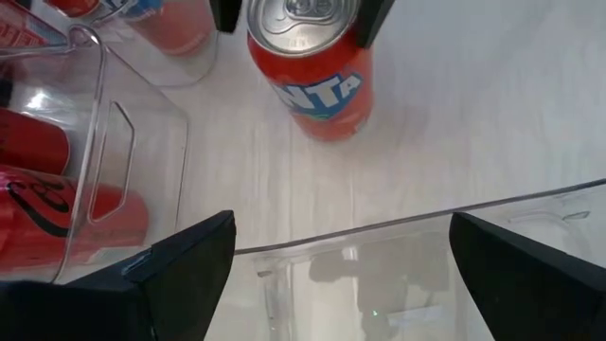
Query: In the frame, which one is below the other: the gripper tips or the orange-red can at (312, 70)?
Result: The gripper tips.
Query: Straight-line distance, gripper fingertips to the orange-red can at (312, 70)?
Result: About 7.4 cm.
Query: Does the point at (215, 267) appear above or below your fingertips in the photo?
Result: Below.
